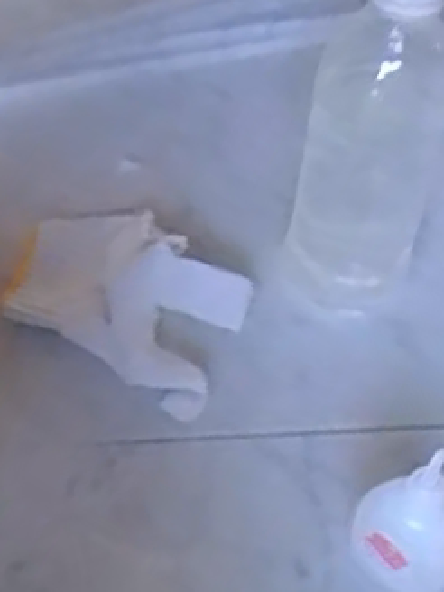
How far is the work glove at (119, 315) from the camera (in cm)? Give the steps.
Opposite edges: (12, 277), (206, 395)
Real size ≈ 12.1 cm
Apparent size = √((206 − 12)² + (395 − 277)²) = 227 px
Focal length ≈ 1070 px
Depth = focal length × real size / apparent size = 1070 × 12.1 / 227 = 57.0 cm
